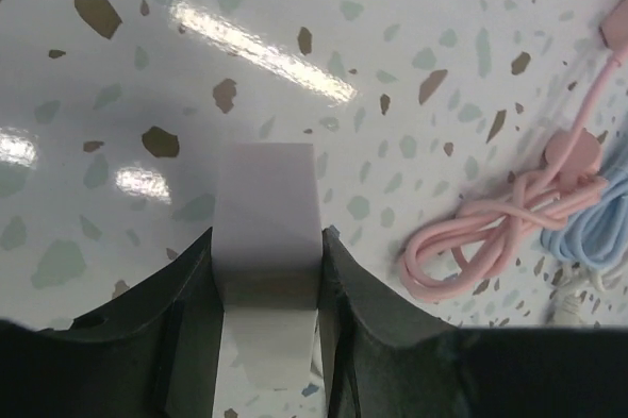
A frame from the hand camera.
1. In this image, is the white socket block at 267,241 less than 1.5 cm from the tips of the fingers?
Nope.
